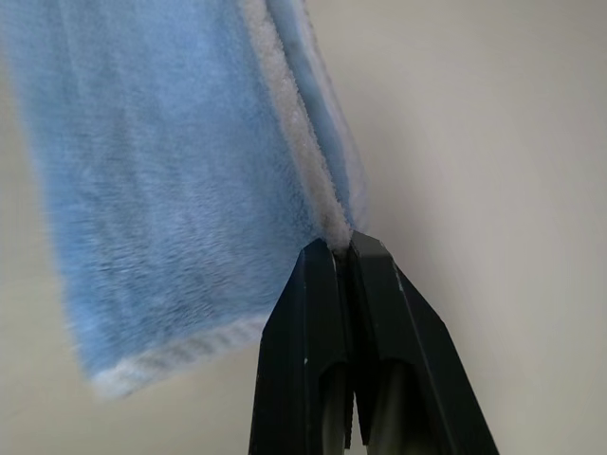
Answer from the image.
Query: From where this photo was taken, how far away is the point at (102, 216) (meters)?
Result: 0.109 meters
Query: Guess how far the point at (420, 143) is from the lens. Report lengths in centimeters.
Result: 18.6 centimeters
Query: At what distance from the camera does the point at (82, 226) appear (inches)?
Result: 4.3 inches
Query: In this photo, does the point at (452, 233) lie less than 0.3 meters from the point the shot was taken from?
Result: yes
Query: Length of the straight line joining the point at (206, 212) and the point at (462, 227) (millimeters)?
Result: 130 millimeters
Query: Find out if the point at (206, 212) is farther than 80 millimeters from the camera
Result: yes
